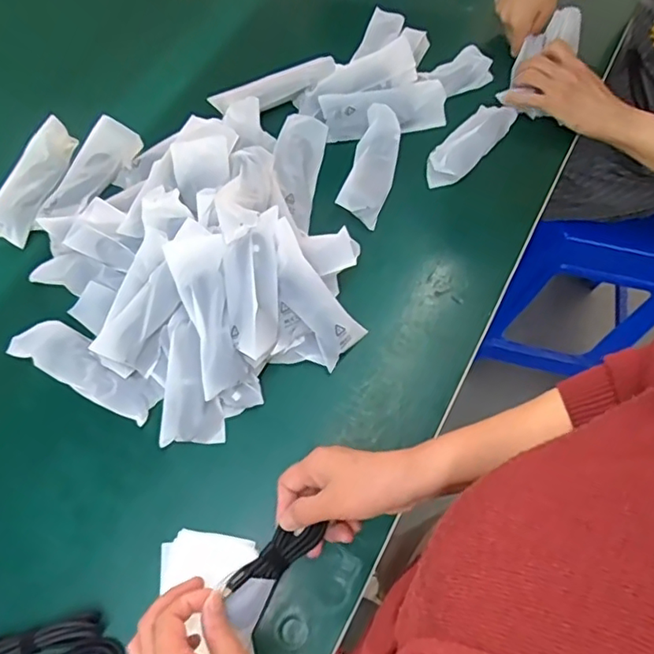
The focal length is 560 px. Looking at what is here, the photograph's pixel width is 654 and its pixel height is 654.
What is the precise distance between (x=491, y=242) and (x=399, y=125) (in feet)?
0.61

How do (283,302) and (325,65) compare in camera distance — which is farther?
(325,65)

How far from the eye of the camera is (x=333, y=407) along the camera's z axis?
0.56 meters

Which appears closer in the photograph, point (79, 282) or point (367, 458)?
point (367, 458)

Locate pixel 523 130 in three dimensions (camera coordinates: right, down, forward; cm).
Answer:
(25.5, -25.5, 73.4)

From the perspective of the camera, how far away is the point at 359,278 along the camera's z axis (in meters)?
0.61

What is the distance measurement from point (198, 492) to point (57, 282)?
26.5 centimetres

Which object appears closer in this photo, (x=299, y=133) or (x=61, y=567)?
(x=61, y=567)

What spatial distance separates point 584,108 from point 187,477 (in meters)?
0.63

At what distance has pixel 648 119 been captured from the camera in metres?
0.67

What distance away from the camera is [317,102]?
0.69 meters

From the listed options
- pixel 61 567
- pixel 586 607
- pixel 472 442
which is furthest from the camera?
pixel 61 567

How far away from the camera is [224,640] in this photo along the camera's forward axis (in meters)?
0.38

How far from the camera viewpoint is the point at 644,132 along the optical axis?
2.167 feet

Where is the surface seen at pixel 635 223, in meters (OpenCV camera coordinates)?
(0.517, -0.173, 0.950)

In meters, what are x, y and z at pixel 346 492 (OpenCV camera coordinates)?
(0.015, 0.125, 0.420)

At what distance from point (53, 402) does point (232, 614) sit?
0.27m

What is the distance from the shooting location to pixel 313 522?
431mm

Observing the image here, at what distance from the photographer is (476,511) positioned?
23.3 centimetres

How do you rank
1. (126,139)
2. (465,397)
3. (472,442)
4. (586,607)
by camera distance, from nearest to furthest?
(586,607) < (472,442) < (126,139) < (465,397)

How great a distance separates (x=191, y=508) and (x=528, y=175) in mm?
586

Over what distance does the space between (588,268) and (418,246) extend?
0.46 m

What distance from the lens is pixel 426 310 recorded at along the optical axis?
2.027 feet
